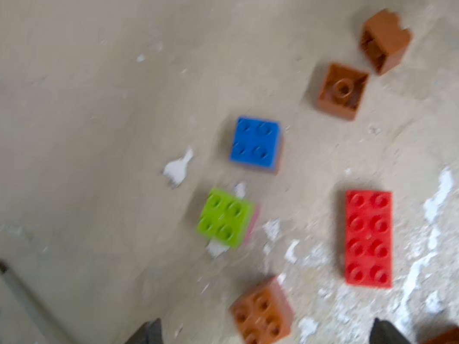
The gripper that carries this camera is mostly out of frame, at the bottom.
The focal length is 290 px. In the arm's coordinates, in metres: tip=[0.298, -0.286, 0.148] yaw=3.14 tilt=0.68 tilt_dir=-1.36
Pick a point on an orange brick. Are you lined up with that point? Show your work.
Orange brick: pixel (262, 313)
Going straight down, the gripper lands at: (299, 278)
Offset right in the picture ≈ -0.022 m
Offset up in the picture ≈ -0.016 m
Picture right, in the arm's axes = (cos(yaw), sin(yaw)) = (cos(3.14), sin(3.14)) = (-1.000, 0.002)
Picture up, in the arm's axes = (-sin(yaw), cos(yaw)) = (-0.002, -1.000)
Move = offset right × picture right + offset up × picture up = -0.022 × (-1.000, 0.002) + (-0.016) × (-0.002, -1.000) = (0.022, 0.016) m
Goal = tip + move = (0.298, -0.286) + (0.022, 0.016) = (0.320, -0.270) m
Length of the move = √(0.022² + 0.016²) = 0.027 m
Lined up (within 0.02 m)? 0.027 ≥ 0.02, so no
